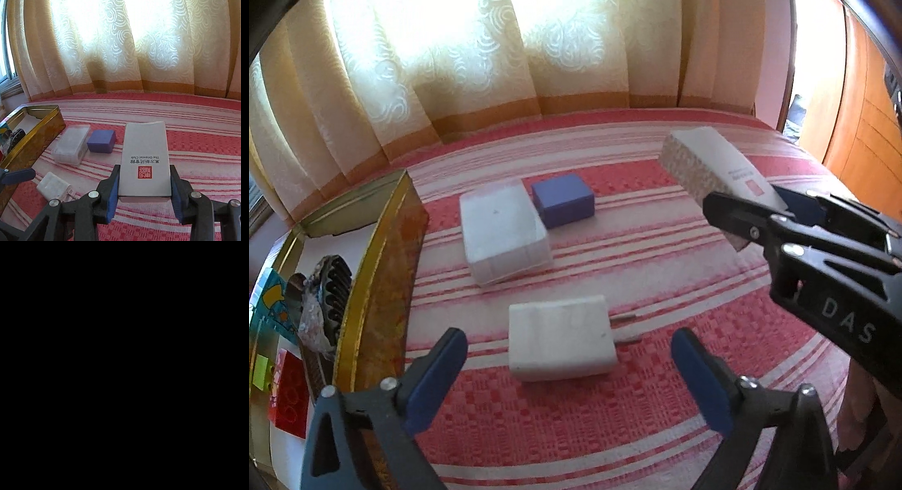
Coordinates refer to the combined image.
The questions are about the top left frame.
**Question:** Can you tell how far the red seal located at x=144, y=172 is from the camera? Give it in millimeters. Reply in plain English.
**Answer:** Measured from the camera, the red seal located at x=144, y=172 is 98 mm away.

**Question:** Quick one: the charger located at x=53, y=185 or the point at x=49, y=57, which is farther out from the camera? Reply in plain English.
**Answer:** Of the pair the point at x=49, y=57 and the charger located at x=53, y=185, the one farther out is the point at x=49, y=57.

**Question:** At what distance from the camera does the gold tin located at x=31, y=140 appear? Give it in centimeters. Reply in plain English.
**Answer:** The distance between the lens and the gold tin located at x=31, y=140 is 21.0 cm.

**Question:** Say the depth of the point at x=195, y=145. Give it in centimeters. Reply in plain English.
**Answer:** Seen from the camera, the point at x=195, y=145 lies at a depth of 18.9 cm.

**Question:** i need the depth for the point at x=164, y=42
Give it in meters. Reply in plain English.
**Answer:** The range from the camera to the point at x=164, y=42 is 0.292 m.

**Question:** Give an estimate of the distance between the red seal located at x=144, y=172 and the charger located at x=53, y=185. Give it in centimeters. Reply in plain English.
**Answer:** The Euclidean distance from the red seal located at x=144, y=172 to the charger located at x=53, y=185 measures 12.3 cm.

